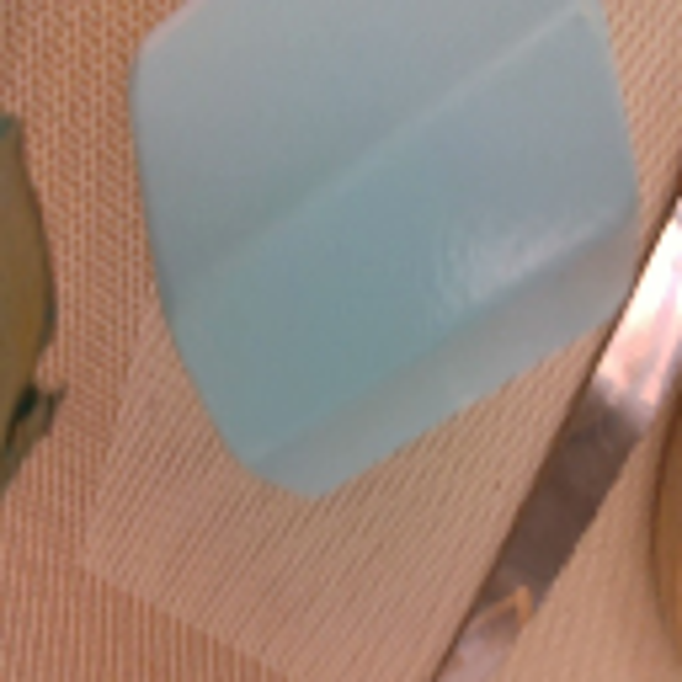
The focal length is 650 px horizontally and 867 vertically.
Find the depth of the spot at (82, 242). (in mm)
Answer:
approximately 142 mm
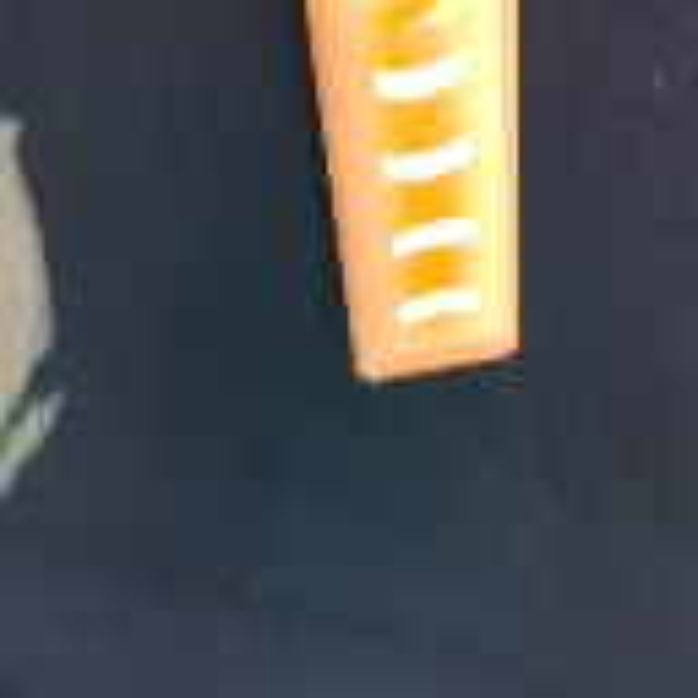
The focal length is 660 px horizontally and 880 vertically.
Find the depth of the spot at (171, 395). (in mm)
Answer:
approximately 200 mm
